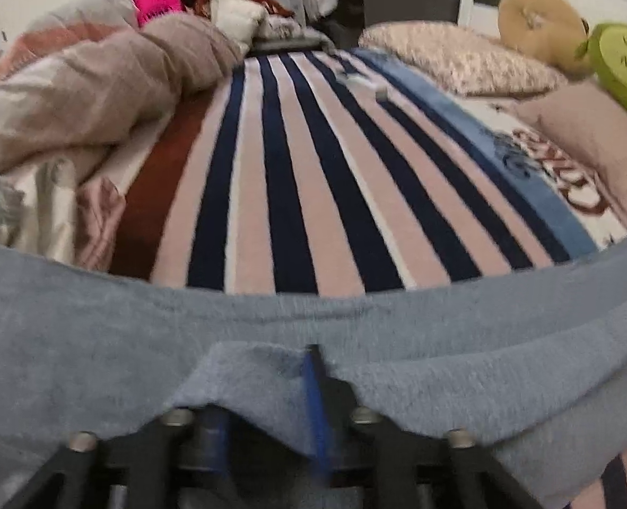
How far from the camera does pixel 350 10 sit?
112.9 centimetres

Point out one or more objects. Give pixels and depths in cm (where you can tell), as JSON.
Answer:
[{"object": "brown plush", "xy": [539, 25]}, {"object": "striped blanket", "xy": [300, 168], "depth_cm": 37.0}, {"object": "grey-blue fleece pants", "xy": [61, 338], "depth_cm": 12.4}, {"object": "bunched duvet", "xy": [51, 89], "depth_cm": 28.0}]

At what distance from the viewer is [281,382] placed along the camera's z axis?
0.412 feet

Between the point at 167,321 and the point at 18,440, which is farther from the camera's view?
the point at 167,321

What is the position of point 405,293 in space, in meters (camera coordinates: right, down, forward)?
(0.067, 0.027, 0.228)

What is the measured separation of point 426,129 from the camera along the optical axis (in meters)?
0.450

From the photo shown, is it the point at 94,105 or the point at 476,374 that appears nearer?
the point at 476,374

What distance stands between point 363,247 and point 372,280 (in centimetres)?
3.8

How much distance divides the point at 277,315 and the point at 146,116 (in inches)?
18.71

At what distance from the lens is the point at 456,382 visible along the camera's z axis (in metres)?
0.153

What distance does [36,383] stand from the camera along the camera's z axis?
102 millimetres

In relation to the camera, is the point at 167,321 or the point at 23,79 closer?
the point at 167,321

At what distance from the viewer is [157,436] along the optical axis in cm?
6.5

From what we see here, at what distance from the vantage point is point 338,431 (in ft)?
0.253

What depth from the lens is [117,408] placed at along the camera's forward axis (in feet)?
0.401

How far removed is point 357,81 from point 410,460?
0.654 metres

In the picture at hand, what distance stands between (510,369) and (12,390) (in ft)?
0.897

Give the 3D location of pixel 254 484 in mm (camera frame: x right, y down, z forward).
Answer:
(-24, 105, 119)
